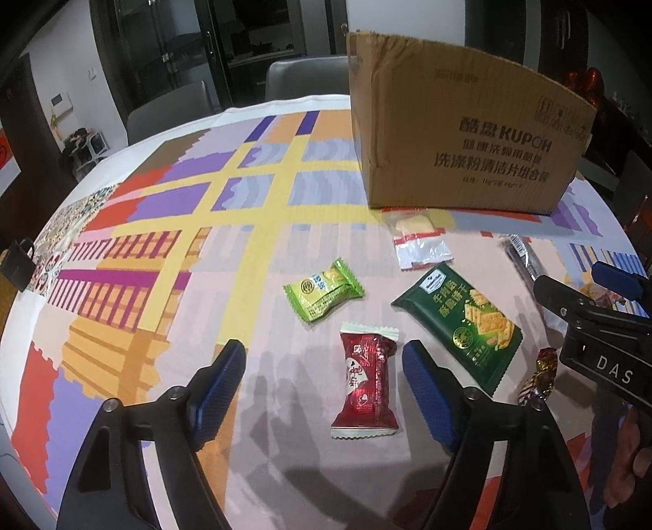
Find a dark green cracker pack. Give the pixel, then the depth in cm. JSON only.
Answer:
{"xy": [461, 326], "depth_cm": 13.6}

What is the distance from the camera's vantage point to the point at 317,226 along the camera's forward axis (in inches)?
8.36

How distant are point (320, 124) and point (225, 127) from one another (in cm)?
22.0

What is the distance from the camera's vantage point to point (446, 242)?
0.620 feet

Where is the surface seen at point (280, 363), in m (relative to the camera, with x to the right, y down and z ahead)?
(-0.026, 0.053, 0.146)

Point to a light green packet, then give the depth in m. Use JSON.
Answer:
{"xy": [324, 294], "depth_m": 0.159}

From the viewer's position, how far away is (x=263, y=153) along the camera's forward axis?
0.312 m

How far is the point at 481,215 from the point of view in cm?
20.5

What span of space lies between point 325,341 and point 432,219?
0.468 ft

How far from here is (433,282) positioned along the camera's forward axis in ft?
0.504

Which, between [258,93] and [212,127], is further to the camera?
[258,93]

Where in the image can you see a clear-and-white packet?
(420, 245)

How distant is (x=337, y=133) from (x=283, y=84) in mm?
340

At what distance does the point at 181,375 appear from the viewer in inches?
5.66

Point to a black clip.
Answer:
(16, 265)

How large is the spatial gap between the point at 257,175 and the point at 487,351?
28.6 centimetres

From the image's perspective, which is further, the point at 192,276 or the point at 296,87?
the point at 296,87

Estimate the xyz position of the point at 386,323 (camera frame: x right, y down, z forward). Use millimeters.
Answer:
(41, 30, 155)

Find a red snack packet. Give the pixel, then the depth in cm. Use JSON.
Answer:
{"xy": [367, 387], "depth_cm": 11.6}

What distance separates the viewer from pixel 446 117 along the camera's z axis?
0.135 meters

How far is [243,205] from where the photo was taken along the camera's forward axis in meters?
0.243

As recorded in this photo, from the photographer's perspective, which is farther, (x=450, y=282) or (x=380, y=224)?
(x=380, y=224)

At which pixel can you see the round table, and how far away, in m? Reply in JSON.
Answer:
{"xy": [163, 228], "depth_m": 0.241}
